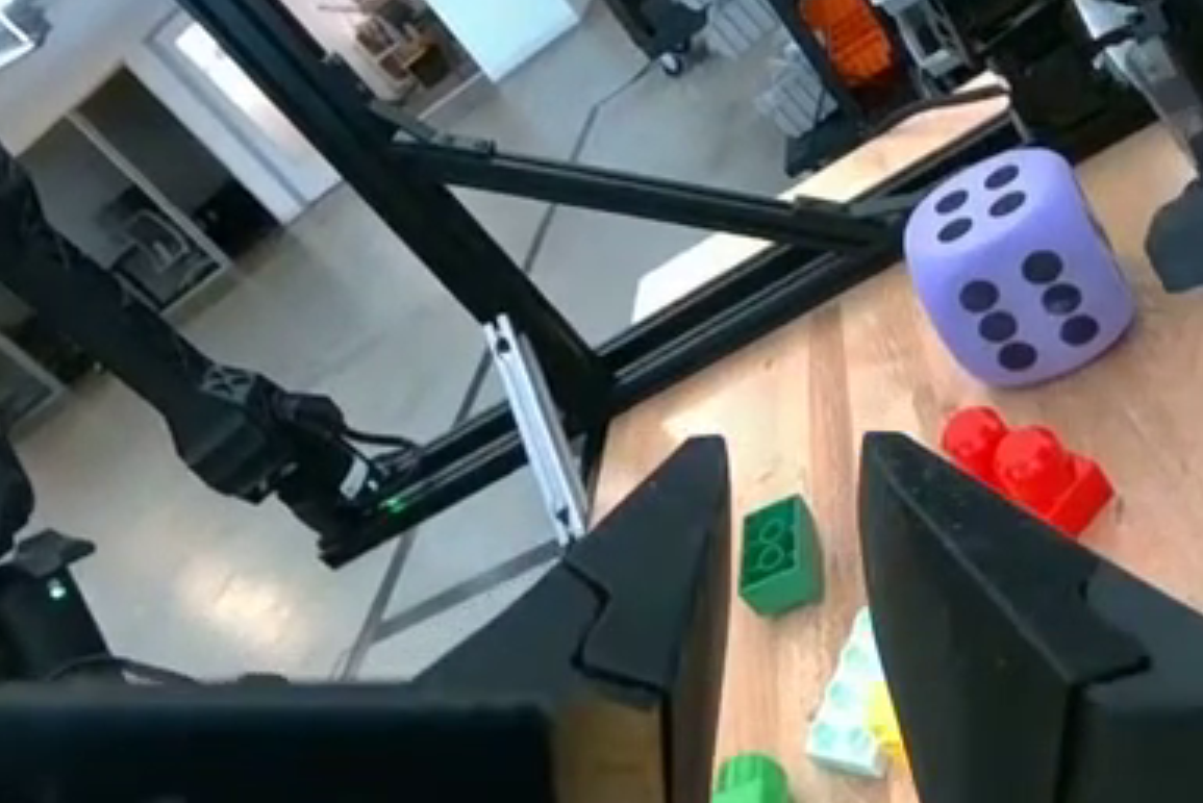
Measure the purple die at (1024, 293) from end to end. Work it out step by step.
Real size ≈ 10.3 cm
Opposite edges: (965, 170), (1063, 373)
Size in the image = √((1063 − 965)² + (373 − 170)²) = 225 px
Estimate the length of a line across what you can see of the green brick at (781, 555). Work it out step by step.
Real size ≈ 5.1 cm
Opposite edges: (781, 501), (781, 610)
Size in the image = 610 − 501 = 109 px
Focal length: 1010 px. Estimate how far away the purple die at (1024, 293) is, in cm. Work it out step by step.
Depth = focal length × real size ÷ size in the image = 1010 × 10.3 ÷ 225 = 46.2 cm
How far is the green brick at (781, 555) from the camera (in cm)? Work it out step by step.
Depth = focal length × real size ÷ size in the image = 1010 × 5.1 ÷ 109 = 47.3 cm
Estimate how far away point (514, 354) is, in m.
0.651
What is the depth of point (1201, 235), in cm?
23.9
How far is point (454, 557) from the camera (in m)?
2.586
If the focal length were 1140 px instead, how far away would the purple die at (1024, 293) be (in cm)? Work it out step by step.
Depth = focal length × real size ÷ size in the image = 1140 × 10.3 ÷ 225 = 52.2 cm
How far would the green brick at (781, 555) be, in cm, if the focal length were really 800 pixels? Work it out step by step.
Depth = focal length × real size ÷ size in the image = 800 × 5.1 ÷ 109 = 37.4 cm
